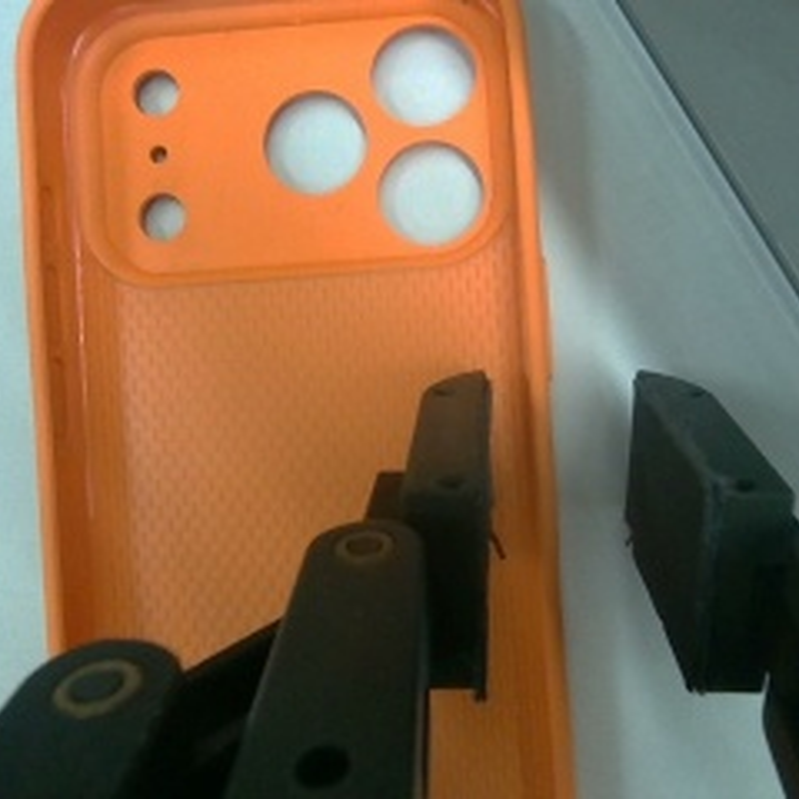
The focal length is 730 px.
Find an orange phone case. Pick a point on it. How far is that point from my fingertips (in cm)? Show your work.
Where the fingertips would meet: at (551, 453), depth ≈ 11.2 cm
Orange phone case: at (244, 344), depth ≈ 11.5 cm
Ahead = object depth - fingertip depth = 11.5 - 11.2 = 0.3 cm
Right of the fingertips ≈ -4.9 cm
Down from the fingertips ≈ -1.7 cm
Distance = √(ahead² + right² + down²) = √(0.3² + (-4.9)² + (-1.7)²) = 5.2 cm
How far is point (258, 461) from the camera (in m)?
0.102
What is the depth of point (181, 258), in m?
0.117
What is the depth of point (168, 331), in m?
0.117
